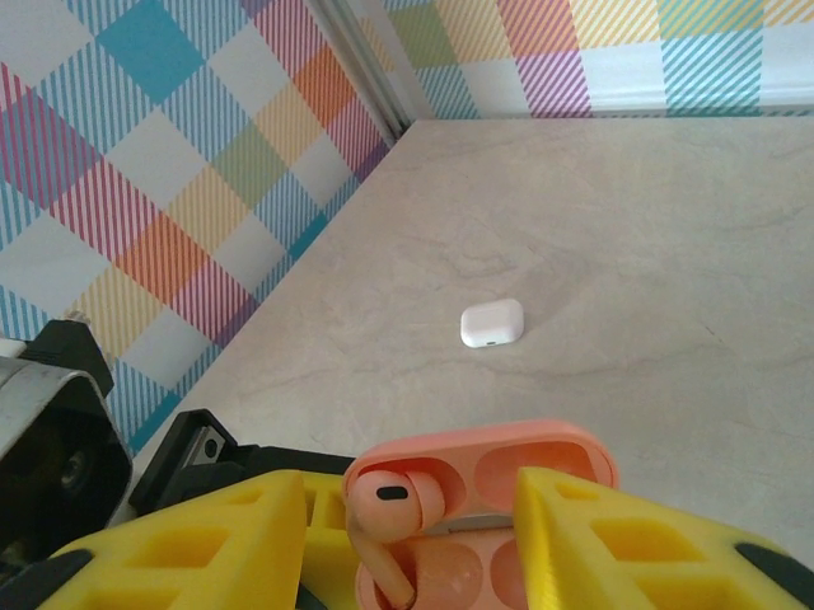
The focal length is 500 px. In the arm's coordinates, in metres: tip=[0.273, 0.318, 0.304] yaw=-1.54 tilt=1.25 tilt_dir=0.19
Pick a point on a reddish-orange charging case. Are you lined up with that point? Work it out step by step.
Reddish-orange charging case: pixel (471, 568)
Where the gripper would land if lowered straight down: (453, 532)
Error right in the image ≈ 0.002 m
Error up in the image ≈ -0.006 m
Image right, in the arm's axes = (cos(yaw), sin(yaw)) = (cos(-1.54), sin(-1.54)) = (0.031, -1.000)
Image up, in the arm's axes = (-sin(yaw), cos(yaw)) = (1.000, 0.031)
Move = error right * image right + error up * image up = 0.002 * (0.031, -1.000) + (-0.006) * (1.000, 0.031) = (-0.006, -0.002) m
Target = tip + move = (0.273, 0.318) + (-0.006, -0.002) = (0.267, 0.316) m
Length of the move = sqrt((-0.006)^2 + (-0.002)^2) = 0.006 m
Lined up (within 0.02 m)? 0.006 < 0.02, so yes
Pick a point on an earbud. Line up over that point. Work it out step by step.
Earbud: pixel (391, 505)
Where the gripper would land if lowered straight down: (453, 532)
Error right in the image ≈ -0.008 m
Error up in the image ≈ 0.002 m
Image right, in the arm's axes = (cos(yaw), sin(yaw)) = (cos(-1.54), sin(-1.54)) = (0.031, -1.000)
Image up, in the arm's axes = (-sin(yaw), cos(yaw)) = (1.000, 0.031)
Move = error right * image right + error up * image up = -0.008 * (0.031, -1.000) + 0.002 * (1.000, 0.031) = (0.002, 0.008) m
Target = tip + move = (0.273, 0.318) + (0.002, 0.008) = (0.275, 0.326) m
Length of the move = sqrt(0.002^2 + 0.008^2) = 0.008 m
Lined up to begin with (within 0.02 m)? 0.008 < 0.02, so yes
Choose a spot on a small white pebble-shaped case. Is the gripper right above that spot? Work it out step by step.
Small white pebble-shaped case: pixel (492, 323)
Where the gripper would land if lowered straight down: (453, 532)
Error right in the image ≈ -0.038 m (measured parallel to the ground, though from here the point appears right of the landing spot)
Error up in the image ≈ 0.264 m
Image right, in the arm's axes = (cos(yaw), sin(yaw)) = (cos(-1.54), sin(-1.54)) = (0.031, -1.000)
Image up, in the arm's axes = (-sin(yaw), cos(yaw)) = (1.000, 0.031)
Move = error right * image right + error up * image up = -0.038 * (0.031, -1.000) + 0.264 * (1.000, 0.031) = (0.263, 0.046) m
Target = tip + move = (0.273, 0.318) + (0.263, 0.046) = (0.536, 0.364) m
Length of the move = sqrt(0.263^2 + 0.046^2) = 0.267 m
Lined up (within 0.02 m)? 0.267 >= 0.02, so no
